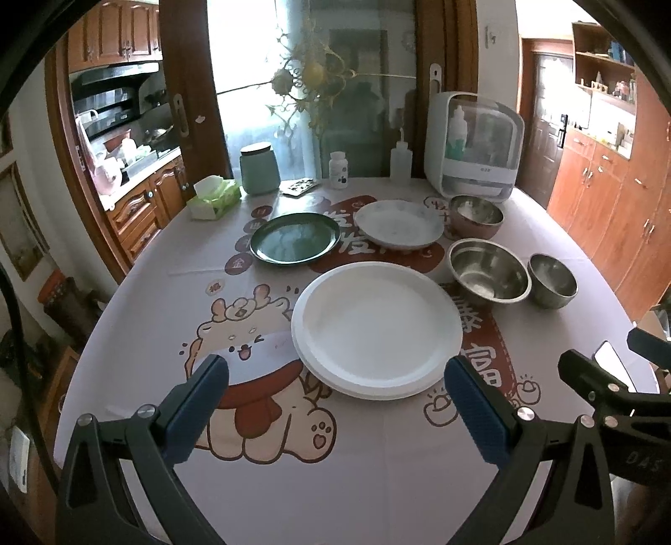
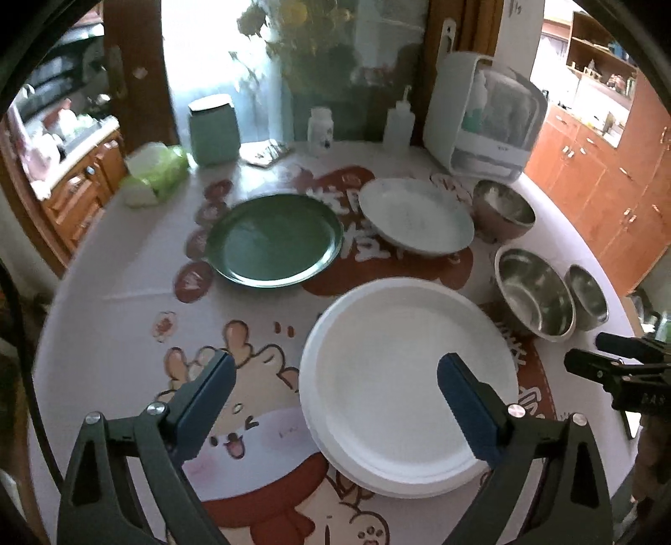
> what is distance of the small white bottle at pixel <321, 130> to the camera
Around 44.6 centimeters.
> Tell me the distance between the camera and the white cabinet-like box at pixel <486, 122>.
40.0 centimeters from the camera.
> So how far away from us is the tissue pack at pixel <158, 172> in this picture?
It's roughly 35.7 centimeters from the lens.
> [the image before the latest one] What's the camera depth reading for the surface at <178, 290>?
42.0 centimeters, roughly.
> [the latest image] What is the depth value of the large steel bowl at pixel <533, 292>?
Approximately 30.0 centimeters.
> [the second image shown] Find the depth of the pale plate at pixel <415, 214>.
Somewhere near 37.9 centimeters.
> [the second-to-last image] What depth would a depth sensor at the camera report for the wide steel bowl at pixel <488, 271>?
About 39.6 centimeters from the camera.
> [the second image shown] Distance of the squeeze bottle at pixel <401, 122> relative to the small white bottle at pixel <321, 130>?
roughly 17.9 centimeters
